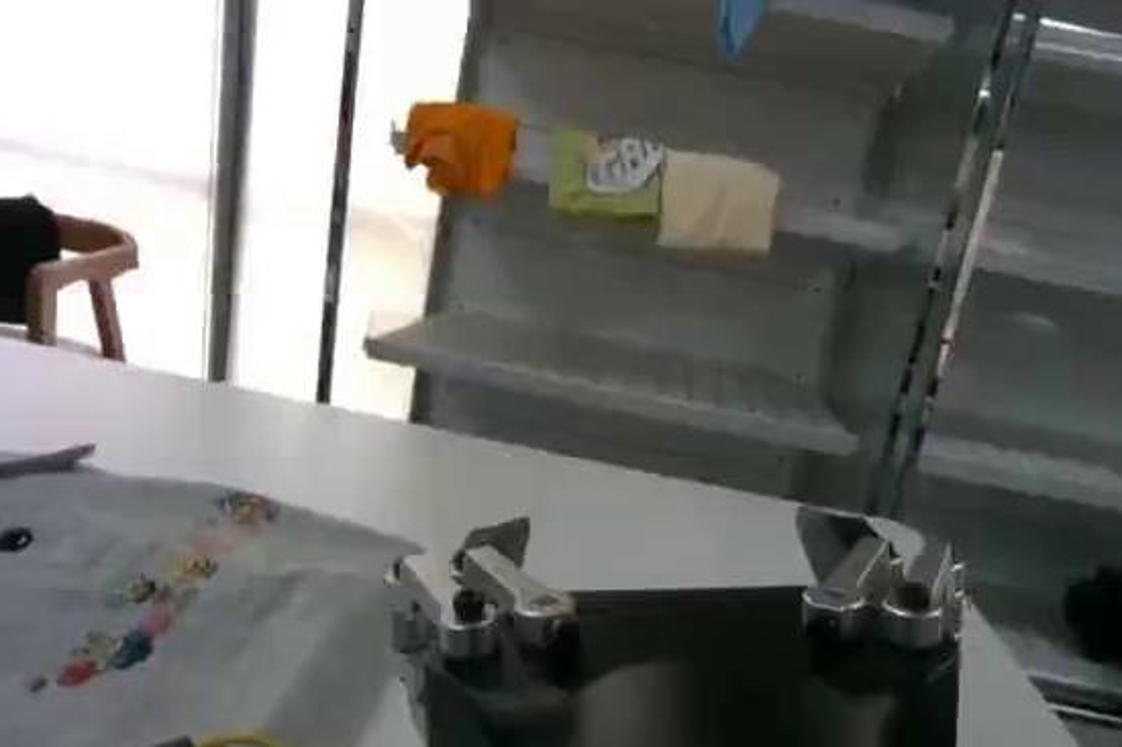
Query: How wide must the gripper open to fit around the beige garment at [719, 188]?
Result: 18.7 centimeters
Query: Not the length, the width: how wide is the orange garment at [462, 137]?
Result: 18.0 centimeters
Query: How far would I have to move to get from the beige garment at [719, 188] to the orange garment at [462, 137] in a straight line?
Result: 43.6 centimeters
